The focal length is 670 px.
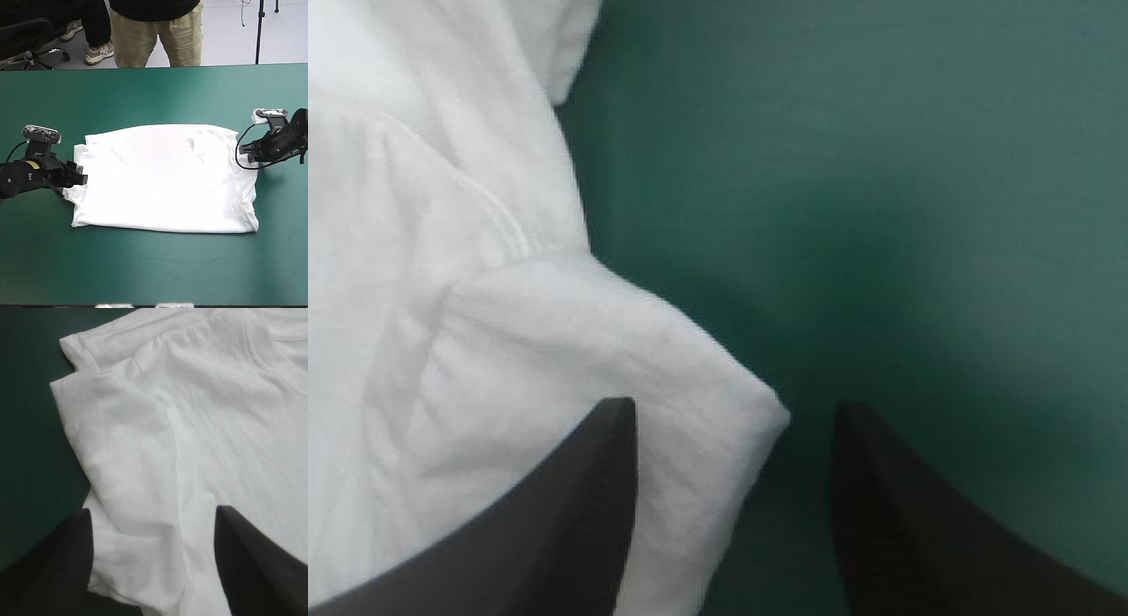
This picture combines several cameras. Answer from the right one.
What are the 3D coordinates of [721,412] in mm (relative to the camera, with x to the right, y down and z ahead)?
(1, 19, 120)

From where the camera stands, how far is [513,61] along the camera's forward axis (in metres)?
0.135

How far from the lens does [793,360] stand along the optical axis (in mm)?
142

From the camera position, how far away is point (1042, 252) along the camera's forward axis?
13.0cm

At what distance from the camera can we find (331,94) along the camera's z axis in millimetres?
147

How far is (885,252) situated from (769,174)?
2.9cm

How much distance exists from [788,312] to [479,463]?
0.225ft

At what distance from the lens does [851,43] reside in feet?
0.436

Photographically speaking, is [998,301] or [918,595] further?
[998,301]

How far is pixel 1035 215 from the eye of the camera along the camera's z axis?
0.129m

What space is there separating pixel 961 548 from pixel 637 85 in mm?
108

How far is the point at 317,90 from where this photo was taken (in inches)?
5.79

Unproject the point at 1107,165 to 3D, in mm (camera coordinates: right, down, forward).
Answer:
(74, -27, 126)

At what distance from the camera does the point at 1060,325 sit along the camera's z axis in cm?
13.1

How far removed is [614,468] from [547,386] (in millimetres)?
33

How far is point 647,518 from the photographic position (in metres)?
0.130

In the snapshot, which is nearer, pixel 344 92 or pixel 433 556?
pixel 433 556

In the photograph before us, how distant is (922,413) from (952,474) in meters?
0.013

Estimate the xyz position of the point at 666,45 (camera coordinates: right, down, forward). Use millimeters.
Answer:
(-11, -55, 140)

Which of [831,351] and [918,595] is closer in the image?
[918,595]
